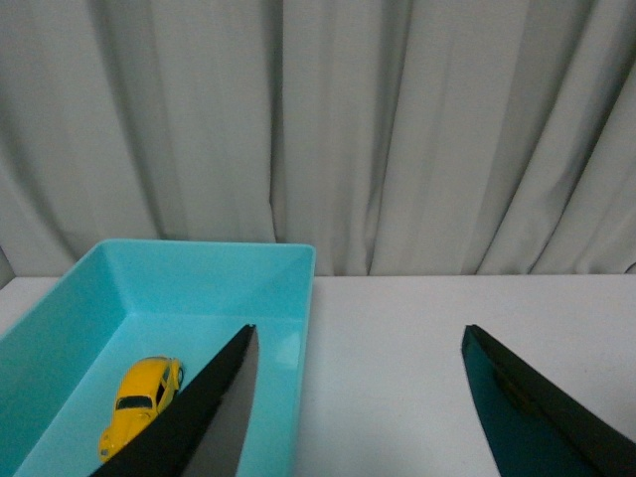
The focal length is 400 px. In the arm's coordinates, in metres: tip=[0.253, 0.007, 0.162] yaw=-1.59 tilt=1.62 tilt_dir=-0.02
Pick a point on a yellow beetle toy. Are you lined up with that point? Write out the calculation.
Yellow beetle toy: at (140, 400)
Going straight down, the gripper lands: below the image
Error right in the image ≈ -0.152 m
Error up in the image ≈ 0.151 m
Image right, in the arm's axes = (cos(yaw), sin(yaw)) = (cos(-1.59), sin(-1.59)) = (-0.019, -1.000)
Image up, in the arm's axes = (-sin(yaw), cos(yaw)) = (1.000, -0.019)
Move = error right × image right + error up × image up = -0.152 × (-0.019, -1.000) + 0.151 × (1.000, -0.019) = (0.154, 0.149) m
Target = tip + move = (0.253, 0.007) + (0.154, 0.149) = (0.407, 0.156) m
Distance to move = √(0.154² + 0.149²) = 0.214 m
Lined up (within 0.02 m)? 0.214 ≥ 0.02, so no
